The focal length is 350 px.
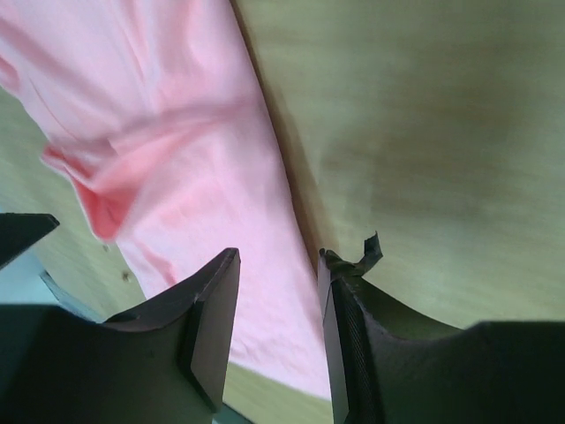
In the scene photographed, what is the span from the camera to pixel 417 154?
0.411 feet

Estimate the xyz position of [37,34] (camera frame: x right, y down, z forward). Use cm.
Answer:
(-14.0, -10.1, 19.5)

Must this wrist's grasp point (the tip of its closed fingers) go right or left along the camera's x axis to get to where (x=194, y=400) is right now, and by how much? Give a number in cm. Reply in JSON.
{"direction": "left", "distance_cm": 1.8}

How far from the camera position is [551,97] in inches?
3.73

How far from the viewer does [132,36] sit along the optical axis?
0.503 ft

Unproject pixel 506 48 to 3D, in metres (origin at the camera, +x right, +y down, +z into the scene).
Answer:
(0.061, -0.045, 0.094)

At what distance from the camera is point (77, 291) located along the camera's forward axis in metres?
0.62

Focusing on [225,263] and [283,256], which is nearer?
[225,263]

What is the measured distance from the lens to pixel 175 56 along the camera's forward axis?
0.489ft

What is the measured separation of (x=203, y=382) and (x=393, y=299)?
0.174 ft

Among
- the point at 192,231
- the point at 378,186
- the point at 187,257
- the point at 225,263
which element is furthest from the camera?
the point at 187,257

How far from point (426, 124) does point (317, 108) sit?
4.2 centimetres

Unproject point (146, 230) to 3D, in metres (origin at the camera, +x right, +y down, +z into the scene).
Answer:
(-0.095, 0.013, 0.240)

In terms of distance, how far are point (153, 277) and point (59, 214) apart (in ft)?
0.63

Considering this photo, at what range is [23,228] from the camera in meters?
0.27

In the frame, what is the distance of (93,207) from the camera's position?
22.2 cm

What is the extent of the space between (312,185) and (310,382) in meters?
0.17

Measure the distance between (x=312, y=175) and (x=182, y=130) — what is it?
6.9 cm

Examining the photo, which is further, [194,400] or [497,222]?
[497,222]

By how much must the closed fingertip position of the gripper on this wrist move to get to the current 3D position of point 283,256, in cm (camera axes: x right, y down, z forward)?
(0.3, 0.7, 4.3)

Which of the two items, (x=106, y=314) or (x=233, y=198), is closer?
(x=233, y=198)

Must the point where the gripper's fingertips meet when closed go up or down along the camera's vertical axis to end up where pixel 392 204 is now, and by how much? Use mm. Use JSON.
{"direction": "up", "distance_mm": 21}

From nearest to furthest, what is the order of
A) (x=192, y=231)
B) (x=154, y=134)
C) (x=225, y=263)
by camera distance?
(x=225, y=263) < (x=154, y=134) < (x=192, y=231)

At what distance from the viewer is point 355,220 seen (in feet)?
0.53

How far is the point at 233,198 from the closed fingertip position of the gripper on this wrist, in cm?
4.9

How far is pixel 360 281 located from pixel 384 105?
62 mm

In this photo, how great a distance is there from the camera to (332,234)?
174 millimetres
